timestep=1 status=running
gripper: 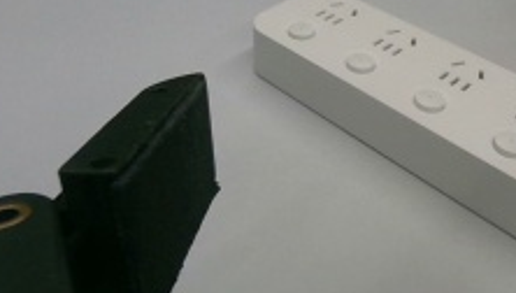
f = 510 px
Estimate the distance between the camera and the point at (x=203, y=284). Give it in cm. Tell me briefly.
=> It's 20.5 centimeters away.
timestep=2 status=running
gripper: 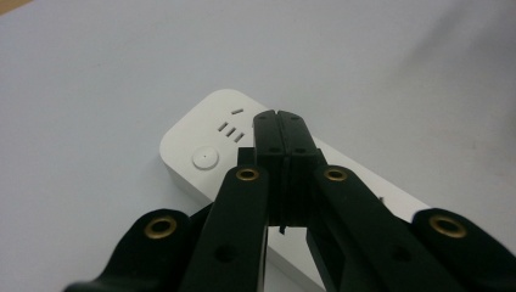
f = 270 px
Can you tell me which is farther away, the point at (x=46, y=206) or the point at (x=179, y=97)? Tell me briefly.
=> That's the point at (x=179, y=97).
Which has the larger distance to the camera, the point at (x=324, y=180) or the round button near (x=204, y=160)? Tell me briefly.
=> The round button near (x=204, y=160) lies farther out.
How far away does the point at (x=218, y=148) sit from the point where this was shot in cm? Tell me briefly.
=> It's roughly 15.4 centimeters from the lens.
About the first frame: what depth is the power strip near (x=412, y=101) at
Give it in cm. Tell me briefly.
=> That's 22.8 centimeters.
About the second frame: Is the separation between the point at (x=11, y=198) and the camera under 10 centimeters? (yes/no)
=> No
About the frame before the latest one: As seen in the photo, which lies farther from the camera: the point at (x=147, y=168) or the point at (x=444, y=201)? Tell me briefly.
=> Probably the point at (x=444, y=201).
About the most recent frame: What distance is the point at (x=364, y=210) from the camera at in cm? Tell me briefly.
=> Around 6.2 centimeters.
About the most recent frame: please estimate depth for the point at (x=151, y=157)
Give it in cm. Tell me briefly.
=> The depth is 18.5 centimeters.
